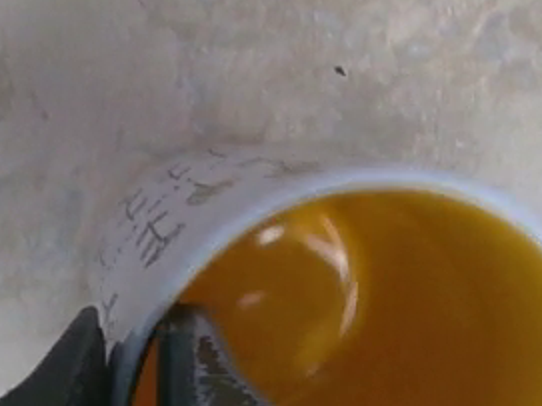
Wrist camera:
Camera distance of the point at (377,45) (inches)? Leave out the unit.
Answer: 10.3
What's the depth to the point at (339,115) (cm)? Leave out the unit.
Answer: 26.0
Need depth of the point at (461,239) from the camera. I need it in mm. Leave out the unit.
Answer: 186
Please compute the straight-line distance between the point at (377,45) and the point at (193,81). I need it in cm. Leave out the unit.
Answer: 5.7
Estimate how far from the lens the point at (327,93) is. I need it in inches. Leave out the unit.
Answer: 10.2
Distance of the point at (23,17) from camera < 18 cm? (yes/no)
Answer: no
